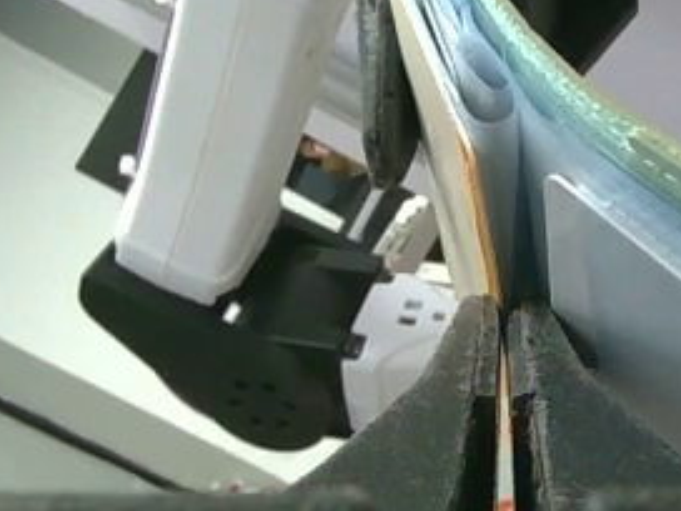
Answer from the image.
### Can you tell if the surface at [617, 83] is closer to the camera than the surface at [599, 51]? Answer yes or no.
No.

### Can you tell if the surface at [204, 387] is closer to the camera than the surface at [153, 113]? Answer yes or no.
No.

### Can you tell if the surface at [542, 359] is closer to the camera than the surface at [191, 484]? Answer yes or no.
Yes.

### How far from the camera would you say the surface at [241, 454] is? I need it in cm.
291.9 centimetres.

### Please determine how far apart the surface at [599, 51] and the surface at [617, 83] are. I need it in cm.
50.5 centimetres.

